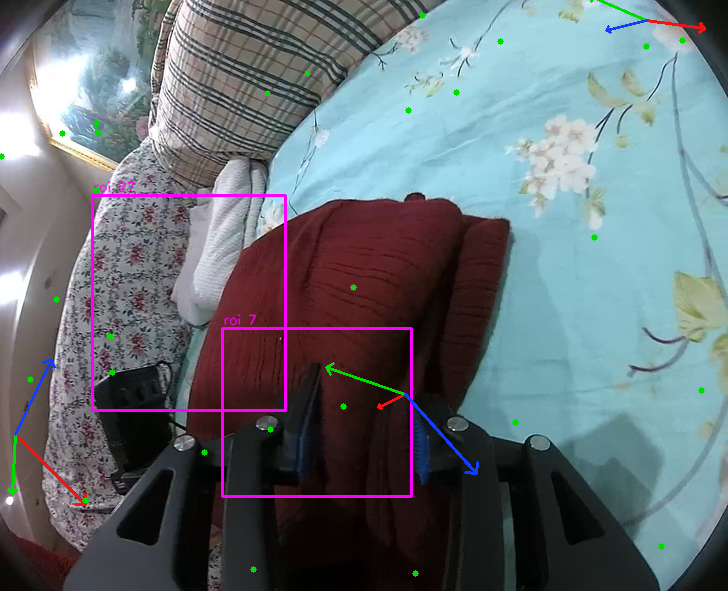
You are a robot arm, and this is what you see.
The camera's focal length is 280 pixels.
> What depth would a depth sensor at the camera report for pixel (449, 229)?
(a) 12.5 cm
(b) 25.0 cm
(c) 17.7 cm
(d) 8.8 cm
a
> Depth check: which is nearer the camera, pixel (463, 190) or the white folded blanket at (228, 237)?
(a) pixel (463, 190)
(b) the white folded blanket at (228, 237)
a
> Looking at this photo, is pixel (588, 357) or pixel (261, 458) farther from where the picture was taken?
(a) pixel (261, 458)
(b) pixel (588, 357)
b
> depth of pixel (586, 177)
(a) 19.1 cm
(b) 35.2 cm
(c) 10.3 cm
c
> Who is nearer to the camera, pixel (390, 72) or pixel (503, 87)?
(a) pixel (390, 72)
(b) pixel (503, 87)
b
